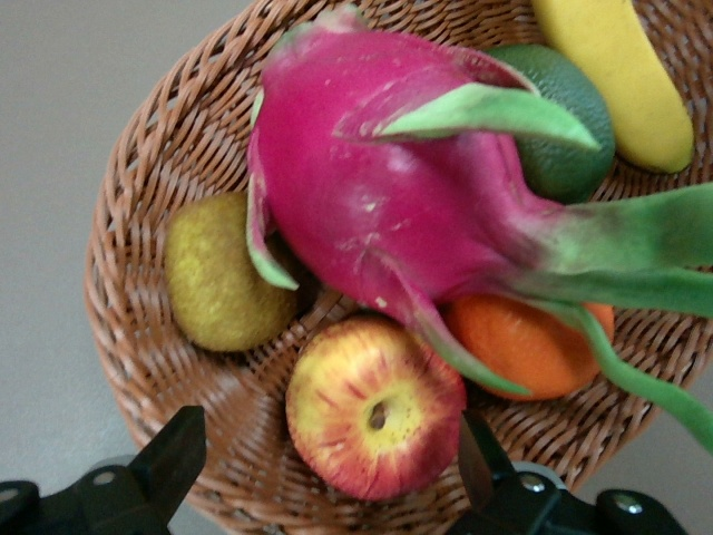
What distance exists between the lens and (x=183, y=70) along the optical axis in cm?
17.9

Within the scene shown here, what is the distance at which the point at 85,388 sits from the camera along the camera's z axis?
223 millimetres

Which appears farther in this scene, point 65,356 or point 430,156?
point 65,356

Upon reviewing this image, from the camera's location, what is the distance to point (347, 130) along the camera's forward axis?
13.6 centimetres

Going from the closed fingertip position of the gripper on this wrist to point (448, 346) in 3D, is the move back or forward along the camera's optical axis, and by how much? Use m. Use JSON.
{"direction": "back", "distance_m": 0.027}

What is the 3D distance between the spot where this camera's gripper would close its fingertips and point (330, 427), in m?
0.01

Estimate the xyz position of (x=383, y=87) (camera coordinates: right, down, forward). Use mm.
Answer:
(8, -59, 137)

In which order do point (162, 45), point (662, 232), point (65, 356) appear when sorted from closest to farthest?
point (662, 232), point (65, 356), point (162, 45)

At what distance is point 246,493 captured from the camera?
164 millimetres

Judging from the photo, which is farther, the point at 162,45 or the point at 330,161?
the point at 162,45

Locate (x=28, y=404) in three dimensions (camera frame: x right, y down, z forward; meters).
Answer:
(-0.171, 0.068, 0.221)

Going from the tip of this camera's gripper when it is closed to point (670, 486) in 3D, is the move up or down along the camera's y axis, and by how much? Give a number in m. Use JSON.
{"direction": "down", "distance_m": 0.058}

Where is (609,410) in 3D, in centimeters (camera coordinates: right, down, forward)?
(10.9, 6.1, 18.7)

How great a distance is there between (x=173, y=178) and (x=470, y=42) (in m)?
0.18

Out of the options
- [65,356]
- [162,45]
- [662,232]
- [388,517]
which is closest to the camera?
[662,232]

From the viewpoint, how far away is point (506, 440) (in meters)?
0.20

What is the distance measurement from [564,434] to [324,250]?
5.38 inches

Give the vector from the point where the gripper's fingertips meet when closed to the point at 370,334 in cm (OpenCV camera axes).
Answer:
(1.4, -3.8, 0.2)

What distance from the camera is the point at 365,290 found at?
5.98 inches

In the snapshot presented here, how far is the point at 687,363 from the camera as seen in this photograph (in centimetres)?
18.4

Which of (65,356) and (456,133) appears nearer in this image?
(456,133)

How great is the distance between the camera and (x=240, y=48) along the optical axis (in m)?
0.18

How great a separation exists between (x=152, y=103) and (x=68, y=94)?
0.344 feet

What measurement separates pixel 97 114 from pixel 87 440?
0.579 ft

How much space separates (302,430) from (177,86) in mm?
151

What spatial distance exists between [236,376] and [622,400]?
17.5 centimetres

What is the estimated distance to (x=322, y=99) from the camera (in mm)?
141
